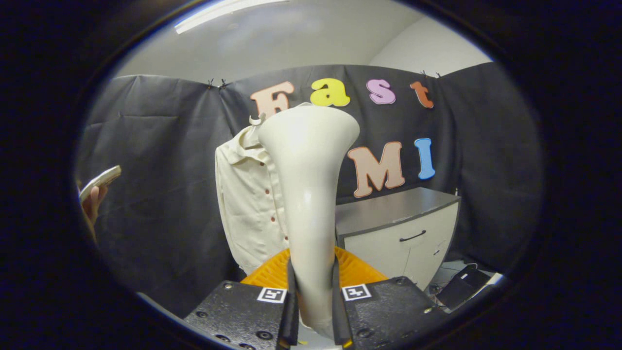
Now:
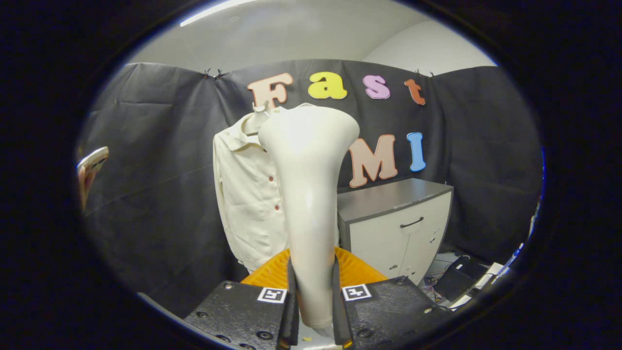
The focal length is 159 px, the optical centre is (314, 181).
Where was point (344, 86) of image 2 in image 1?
[347, 92]
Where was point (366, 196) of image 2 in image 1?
[370, 206]
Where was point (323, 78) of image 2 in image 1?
[325, 85]
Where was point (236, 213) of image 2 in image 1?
[236, 222]
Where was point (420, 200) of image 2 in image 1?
[423, 213]
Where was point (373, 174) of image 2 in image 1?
[378, 183]
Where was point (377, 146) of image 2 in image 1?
[382, 154]
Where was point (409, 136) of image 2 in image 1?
[417, 142]
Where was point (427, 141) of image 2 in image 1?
[437, 147]
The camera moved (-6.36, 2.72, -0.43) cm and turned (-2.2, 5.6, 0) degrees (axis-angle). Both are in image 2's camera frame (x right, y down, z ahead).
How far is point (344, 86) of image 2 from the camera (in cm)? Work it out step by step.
Same point in image 1: (347, 92)
Lens distortion: too large to triangulate
Depth ≈ 79.8 cm
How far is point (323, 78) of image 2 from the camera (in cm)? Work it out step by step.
Same point in image 1: (325, 85)
Lens distortion: too large to triangulate
Depth ≈ 78.1 cm
